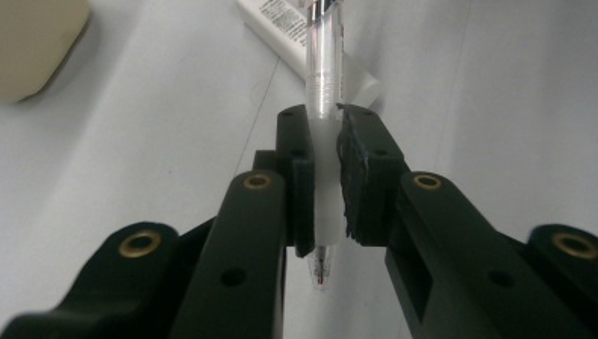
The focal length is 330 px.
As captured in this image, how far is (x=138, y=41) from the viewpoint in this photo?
191mm

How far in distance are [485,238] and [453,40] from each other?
5.71 inches

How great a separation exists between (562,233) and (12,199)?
0.229 meters

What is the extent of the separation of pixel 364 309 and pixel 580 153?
0.124 m

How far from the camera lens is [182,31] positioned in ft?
0.623

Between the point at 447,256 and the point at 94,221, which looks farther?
the point at 94,221

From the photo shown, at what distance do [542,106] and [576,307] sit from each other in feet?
0.454

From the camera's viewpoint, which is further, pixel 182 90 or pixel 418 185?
pixel 182 90

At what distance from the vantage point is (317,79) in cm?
9.5

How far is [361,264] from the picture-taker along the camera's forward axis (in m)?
0.148

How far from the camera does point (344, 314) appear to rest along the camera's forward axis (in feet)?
0.468

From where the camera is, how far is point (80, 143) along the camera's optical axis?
177 mm

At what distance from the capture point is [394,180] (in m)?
0.083

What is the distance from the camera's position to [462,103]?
163 millimetres

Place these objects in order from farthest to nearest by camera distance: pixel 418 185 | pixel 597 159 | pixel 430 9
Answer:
pixel 430 9 > pixel 597 159 > pixel 418 185

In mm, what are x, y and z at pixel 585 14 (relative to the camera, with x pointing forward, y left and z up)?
(170, -151, 82)

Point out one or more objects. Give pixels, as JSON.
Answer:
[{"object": "clear plastic pen", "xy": [324, 52]}]

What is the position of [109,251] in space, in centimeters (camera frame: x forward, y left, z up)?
(6.2, 3.6, -1.6)
